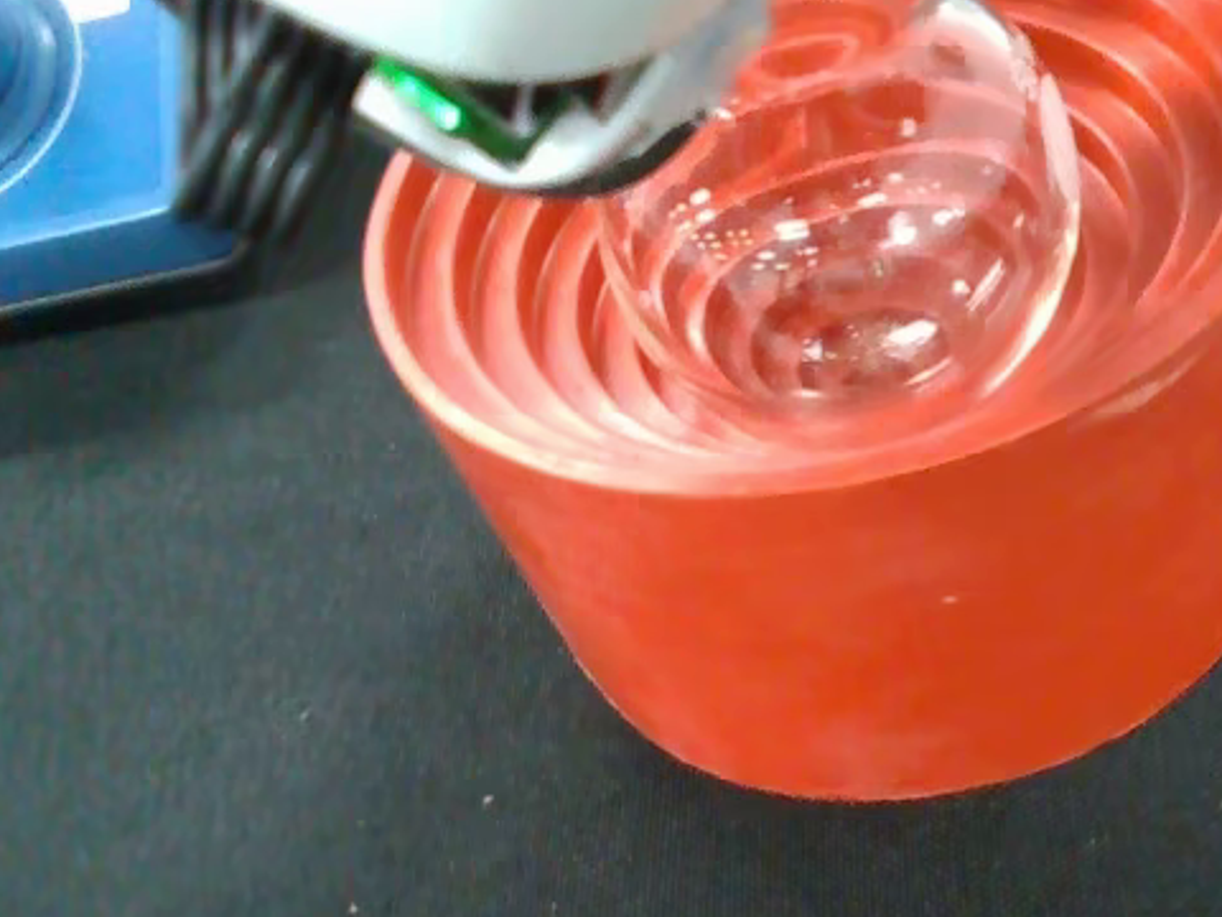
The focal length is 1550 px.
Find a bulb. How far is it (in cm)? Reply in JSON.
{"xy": [856, 245], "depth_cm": 15.2}
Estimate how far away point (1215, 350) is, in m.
0.13
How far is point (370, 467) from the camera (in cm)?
21.1
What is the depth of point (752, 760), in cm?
16.2
